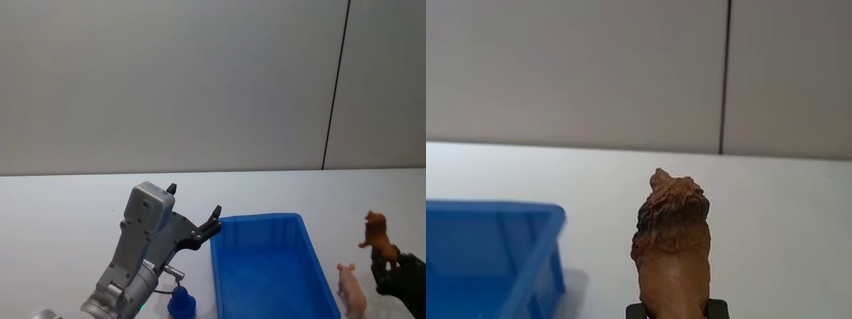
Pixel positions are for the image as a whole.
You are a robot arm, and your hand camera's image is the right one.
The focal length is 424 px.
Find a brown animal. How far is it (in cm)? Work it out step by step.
Location: (671, 241)
Edge pixels: (639, 284), (709, 285)
Size in the image = sqrt((709 - 639)^2 + (285 - 284)^2) = 70 px
Physical size ≈ 2.8 cm
Depth = focal length * physical size / size in the image = 424 * 2.8 / 70 = 17.0 cm
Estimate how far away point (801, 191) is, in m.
0.467
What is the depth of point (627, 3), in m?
0.467
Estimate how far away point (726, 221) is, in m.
0.424
